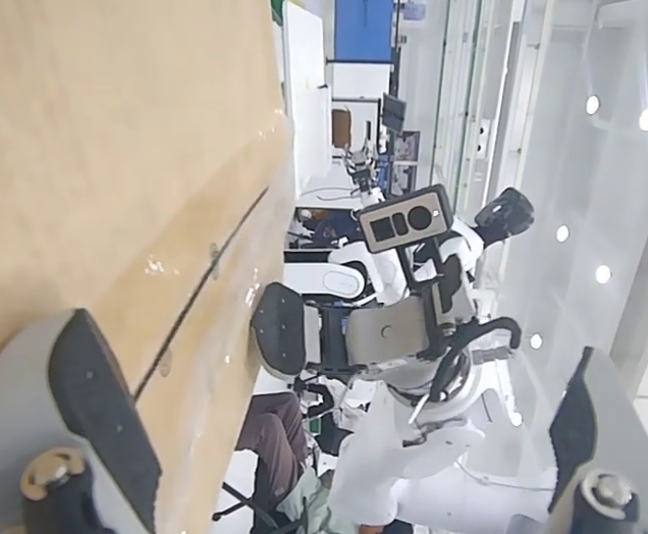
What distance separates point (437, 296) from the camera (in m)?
0.29

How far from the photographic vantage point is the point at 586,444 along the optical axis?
8.9cm

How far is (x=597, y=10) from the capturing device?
5.69 metres

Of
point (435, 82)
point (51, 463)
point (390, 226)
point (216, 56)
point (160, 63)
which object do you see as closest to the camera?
point (51, 463)

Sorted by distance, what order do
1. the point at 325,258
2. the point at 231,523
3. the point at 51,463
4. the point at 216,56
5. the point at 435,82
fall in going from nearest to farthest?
the point at 51,463
the point at 216,56
the point at 325,258
the point at 231,523
the point at 435,82

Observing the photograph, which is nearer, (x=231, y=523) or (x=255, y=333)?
(x=255, y=333)

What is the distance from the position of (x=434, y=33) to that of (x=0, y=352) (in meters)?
6.93

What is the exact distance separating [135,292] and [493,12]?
6.88m

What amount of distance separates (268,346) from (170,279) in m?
0.13

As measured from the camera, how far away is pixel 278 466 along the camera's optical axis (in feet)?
7.54

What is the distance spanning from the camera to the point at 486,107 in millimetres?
6396

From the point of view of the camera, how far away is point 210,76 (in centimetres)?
20.7

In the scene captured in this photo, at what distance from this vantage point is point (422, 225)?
1.198 ft

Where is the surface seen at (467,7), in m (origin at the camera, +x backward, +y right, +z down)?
(-6.072, 1.701, -3.079)

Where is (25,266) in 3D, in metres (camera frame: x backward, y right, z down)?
(-0.100, -0.061, 0.000)

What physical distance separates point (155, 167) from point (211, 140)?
56mm

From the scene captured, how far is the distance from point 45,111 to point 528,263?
715.6 cm

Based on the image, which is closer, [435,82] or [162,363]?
[162,363]

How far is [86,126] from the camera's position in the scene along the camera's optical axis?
0.12 metres

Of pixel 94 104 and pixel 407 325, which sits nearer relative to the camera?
pixel 94 104

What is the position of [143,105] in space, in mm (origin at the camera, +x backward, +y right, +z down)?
(-149, -53, -47)

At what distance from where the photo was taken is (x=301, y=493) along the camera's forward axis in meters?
2.37

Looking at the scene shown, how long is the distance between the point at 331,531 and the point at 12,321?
8.807 ft
